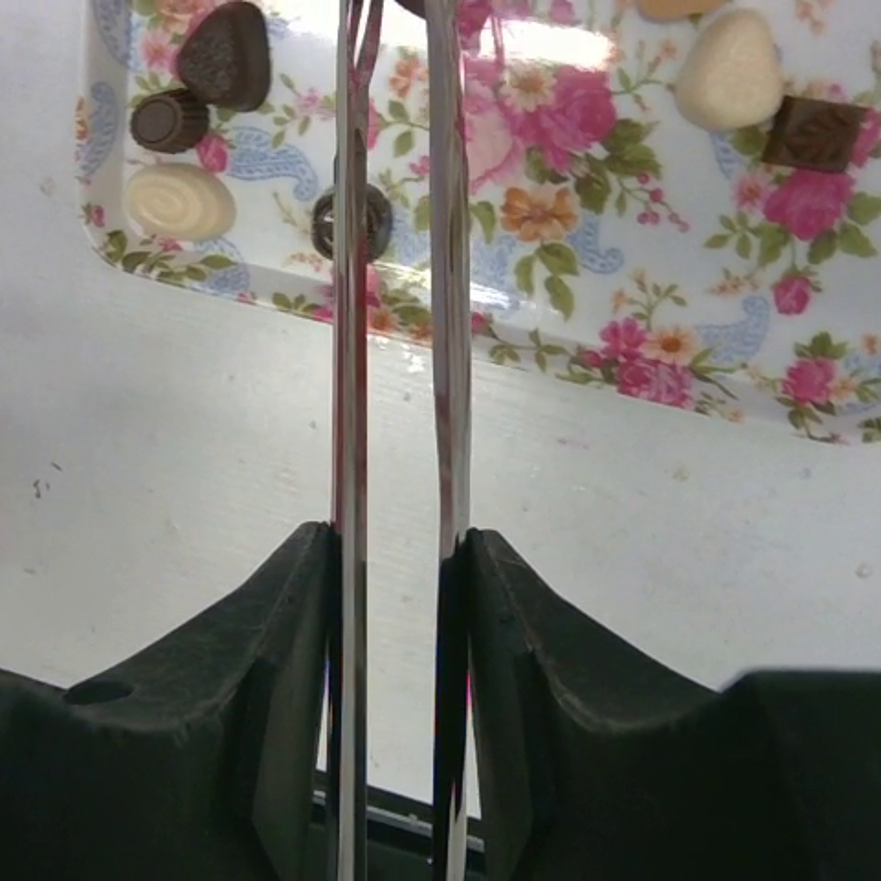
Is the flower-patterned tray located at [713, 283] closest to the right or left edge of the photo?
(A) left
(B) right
(B) right
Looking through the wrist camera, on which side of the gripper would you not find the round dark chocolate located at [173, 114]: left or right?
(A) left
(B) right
(B) right
